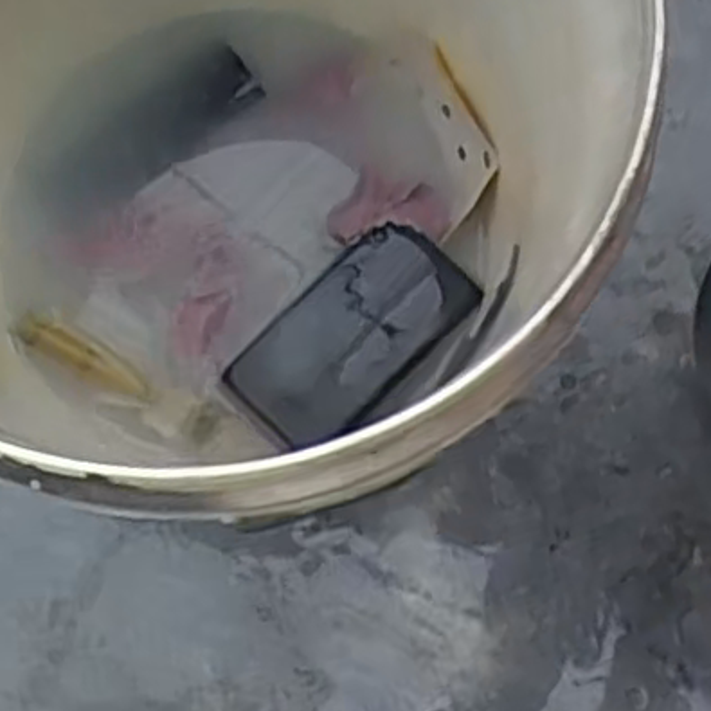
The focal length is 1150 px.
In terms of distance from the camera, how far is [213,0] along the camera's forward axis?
620mm

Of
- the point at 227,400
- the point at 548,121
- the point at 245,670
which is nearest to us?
the point at 548,121

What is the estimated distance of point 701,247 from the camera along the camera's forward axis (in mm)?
714

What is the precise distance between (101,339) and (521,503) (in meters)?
0.264

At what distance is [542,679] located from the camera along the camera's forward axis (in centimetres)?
67.7

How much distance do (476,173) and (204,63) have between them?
0.164 meters

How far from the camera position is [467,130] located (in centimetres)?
62.9

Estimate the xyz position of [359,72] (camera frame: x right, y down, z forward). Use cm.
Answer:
(0.2, -15.8, 63.5)

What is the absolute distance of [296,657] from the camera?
2.196 feet

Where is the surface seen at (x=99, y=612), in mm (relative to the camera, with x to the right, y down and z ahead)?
(-145, 145, 661)

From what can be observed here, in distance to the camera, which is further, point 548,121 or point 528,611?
point 528,611

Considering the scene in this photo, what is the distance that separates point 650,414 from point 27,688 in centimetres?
39.5

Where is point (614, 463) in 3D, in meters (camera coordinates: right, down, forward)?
(0.155, 0.064, 0.702)

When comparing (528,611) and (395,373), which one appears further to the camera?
(528,611)

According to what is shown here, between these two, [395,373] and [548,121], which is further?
[395,373]

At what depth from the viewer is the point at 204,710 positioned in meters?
0.664

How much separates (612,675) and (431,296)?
0.245m

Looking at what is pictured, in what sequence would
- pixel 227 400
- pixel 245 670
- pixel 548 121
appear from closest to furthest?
1. pixel 548 121
2. pixel 227 400
3. pixel 245 670

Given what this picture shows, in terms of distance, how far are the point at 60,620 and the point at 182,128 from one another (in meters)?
0.288

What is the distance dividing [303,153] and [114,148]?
10.9 cm

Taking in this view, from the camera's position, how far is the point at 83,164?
0.645 m

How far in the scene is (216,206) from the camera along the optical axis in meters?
0.620

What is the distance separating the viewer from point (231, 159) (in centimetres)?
62.8
